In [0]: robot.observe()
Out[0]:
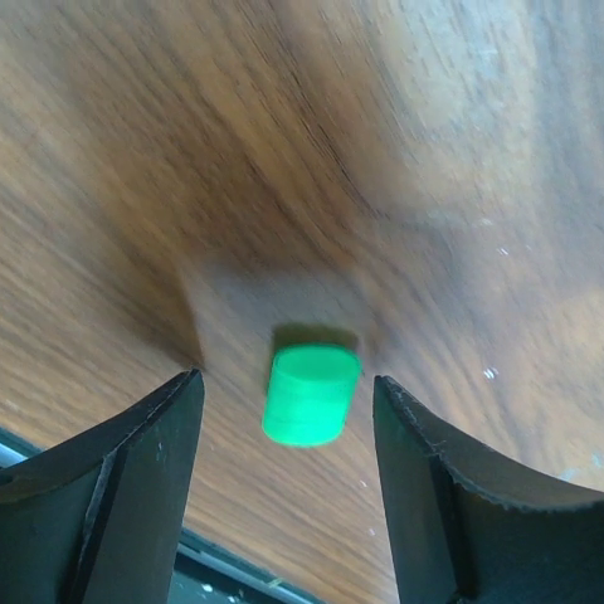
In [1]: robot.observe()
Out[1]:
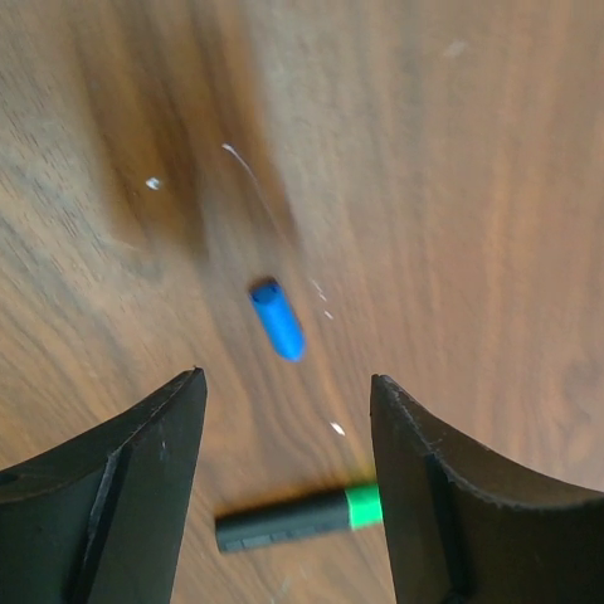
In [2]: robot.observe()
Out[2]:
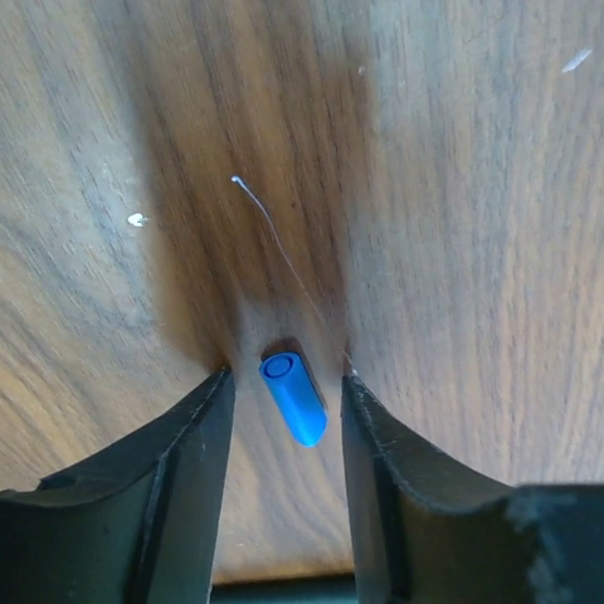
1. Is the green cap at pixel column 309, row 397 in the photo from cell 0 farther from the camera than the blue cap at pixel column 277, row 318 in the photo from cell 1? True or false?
false
